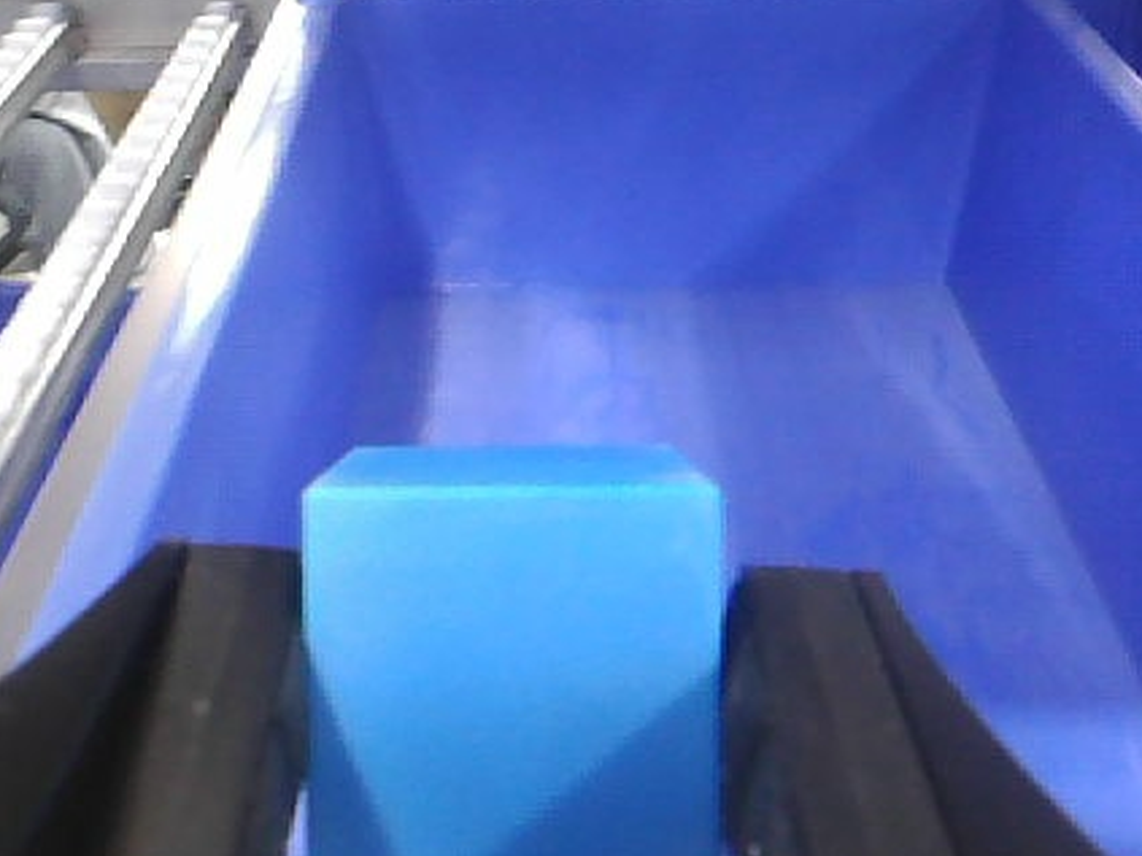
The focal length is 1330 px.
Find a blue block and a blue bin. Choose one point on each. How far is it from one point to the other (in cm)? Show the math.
Blue block: at (511, 603), depth ≈ 10.7 cm
Blue bin: at (873, 241), depth ≈ 70.1 cm
Gap across the image ≈ 22.0 cm
Depth gap = 70.1 - 10.7 = 59.4 cm
Straight-line distance = √(gap across the image² + depth gap²) = √(22.0² + 59.4²) = 63.3 cm
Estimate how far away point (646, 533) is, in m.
0.105
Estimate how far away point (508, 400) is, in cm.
64.5
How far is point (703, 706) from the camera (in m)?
0.109
